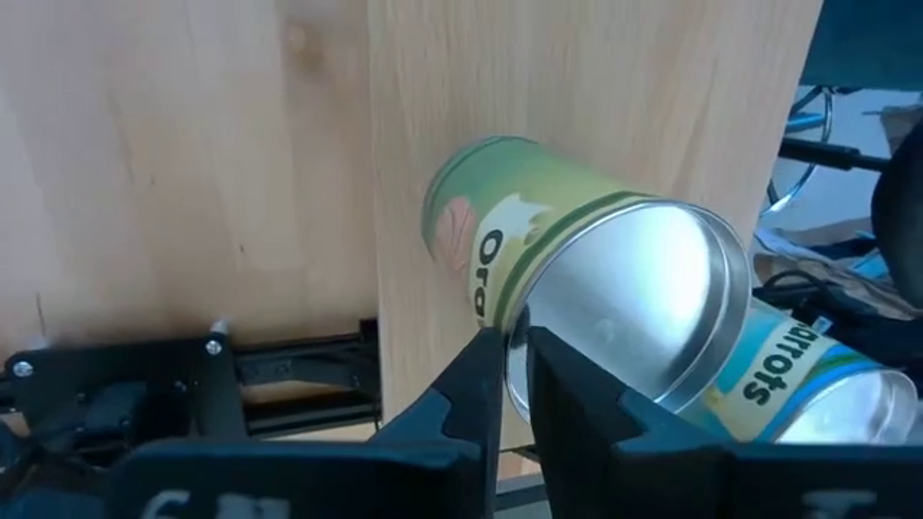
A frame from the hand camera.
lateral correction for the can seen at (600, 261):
right
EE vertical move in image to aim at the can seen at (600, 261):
up
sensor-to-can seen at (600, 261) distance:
13 cm
